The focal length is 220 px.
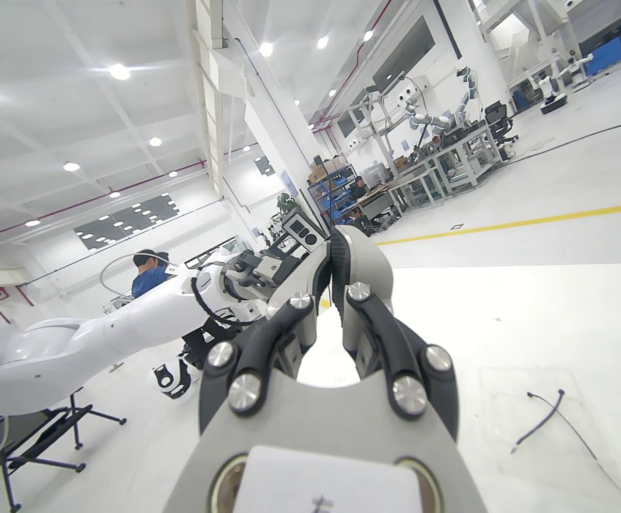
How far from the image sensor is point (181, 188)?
20.130ft

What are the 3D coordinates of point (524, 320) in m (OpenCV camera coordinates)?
(0.330, 0.135, 0.366)

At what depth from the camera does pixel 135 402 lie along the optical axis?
9.145ft

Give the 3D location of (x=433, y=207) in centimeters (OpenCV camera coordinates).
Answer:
(178.8, -55.9, 371.2)

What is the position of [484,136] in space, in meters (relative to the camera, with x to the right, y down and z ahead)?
(2.869, -1.918, 3.995)

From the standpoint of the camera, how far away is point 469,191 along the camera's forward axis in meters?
3.42

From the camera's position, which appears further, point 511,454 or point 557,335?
point 557,335

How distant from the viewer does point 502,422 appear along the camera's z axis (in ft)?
0.87

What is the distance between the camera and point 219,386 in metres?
0.07

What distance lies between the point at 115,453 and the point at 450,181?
5361 millimetres

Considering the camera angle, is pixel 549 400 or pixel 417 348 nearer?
pixel 417 348

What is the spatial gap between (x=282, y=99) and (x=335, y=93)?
2618 mm

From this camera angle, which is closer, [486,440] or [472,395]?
[486,440]

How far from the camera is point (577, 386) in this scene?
257mm

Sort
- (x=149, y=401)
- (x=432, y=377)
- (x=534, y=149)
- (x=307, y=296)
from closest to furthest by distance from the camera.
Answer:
(x=432, y=377), (x=307, y=296), (x=149, y=401), (x=534, y=149)

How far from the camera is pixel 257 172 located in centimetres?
642.6

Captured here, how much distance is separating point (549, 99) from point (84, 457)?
31.171 feet

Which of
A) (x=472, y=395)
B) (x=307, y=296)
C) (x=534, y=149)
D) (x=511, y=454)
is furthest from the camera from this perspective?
(x=534, y=149)

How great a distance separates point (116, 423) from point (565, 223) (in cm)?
490.6

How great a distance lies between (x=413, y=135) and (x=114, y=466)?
20.395 feet

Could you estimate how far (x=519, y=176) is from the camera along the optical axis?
290.7 centimetres

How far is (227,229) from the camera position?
630.8cm

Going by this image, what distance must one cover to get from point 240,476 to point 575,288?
54.0 centimetres
